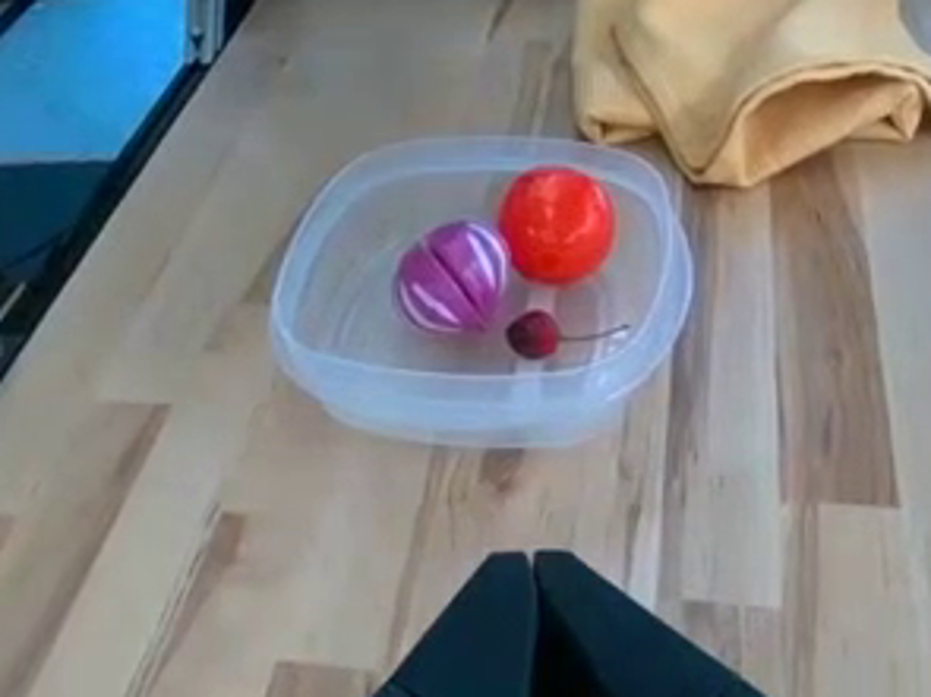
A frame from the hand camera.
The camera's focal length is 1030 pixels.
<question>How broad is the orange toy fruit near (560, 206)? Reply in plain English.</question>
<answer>The physical width of the orange toy fruit near (560, 206) comes out to 5.2 cm.</answer>
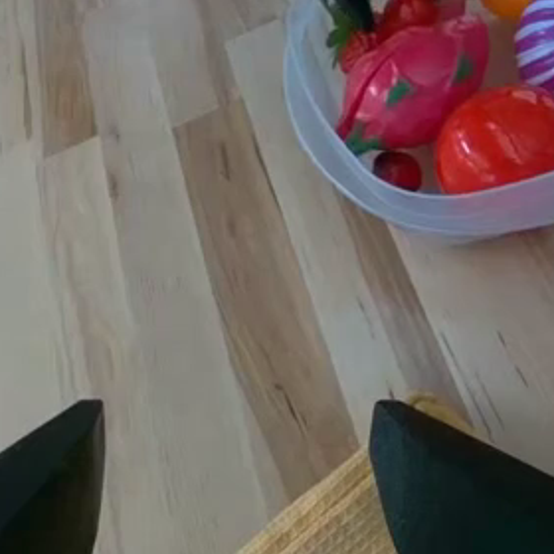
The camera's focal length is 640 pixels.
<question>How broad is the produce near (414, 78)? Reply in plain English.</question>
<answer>The physical width of the produce near (414, 78) comes out to 6.1 cm.</answer>
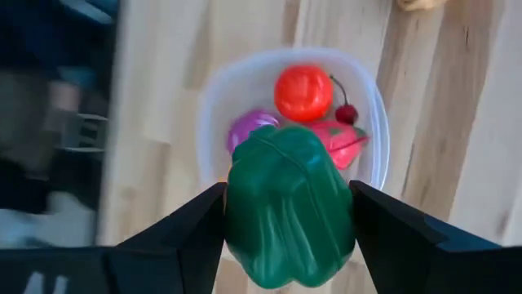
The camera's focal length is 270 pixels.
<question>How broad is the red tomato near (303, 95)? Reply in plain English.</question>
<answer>The physical width of the red tomato near (303, 95) comes out to 5.0 cm.</answer>
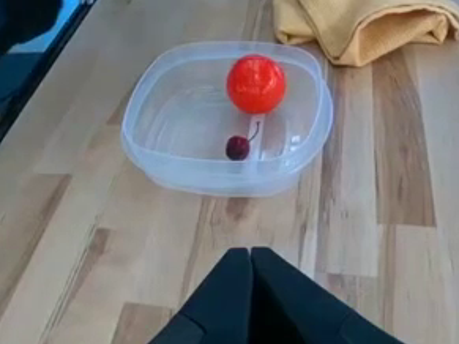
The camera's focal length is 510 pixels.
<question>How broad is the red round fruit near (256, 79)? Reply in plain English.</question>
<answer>The physical width of the red round fruit near (256, 79) comes out to 5.1 cm.</answer>
